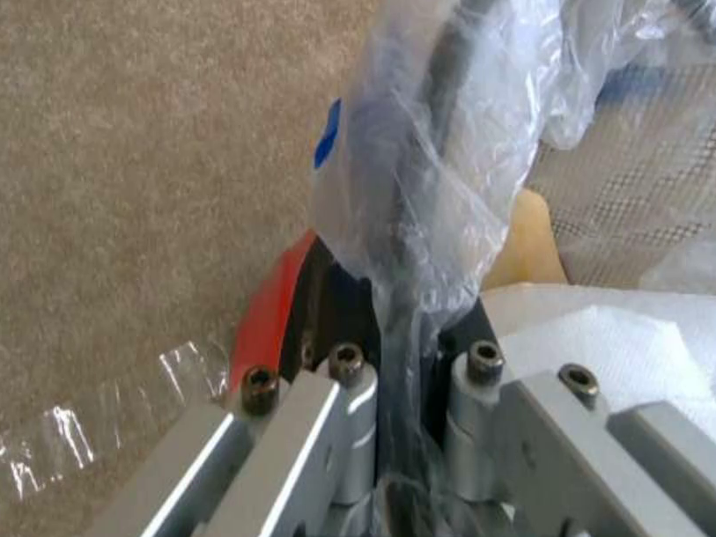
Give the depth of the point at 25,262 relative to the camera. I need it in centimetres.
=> Roughly 35.0 centimetres.
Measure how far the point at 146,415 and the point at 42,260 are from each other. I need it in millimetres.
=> Roughly 131 millimetres.
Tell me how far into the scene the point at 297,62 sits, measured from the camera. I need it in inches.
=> Roughly 17.1 inches.
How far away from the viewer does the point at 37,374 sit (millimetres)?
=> Roughly 345 millimetres.
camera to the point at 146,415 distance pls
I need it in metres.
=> Roughly 0.366 metres.
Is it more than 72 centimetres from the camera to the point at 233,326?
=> No.
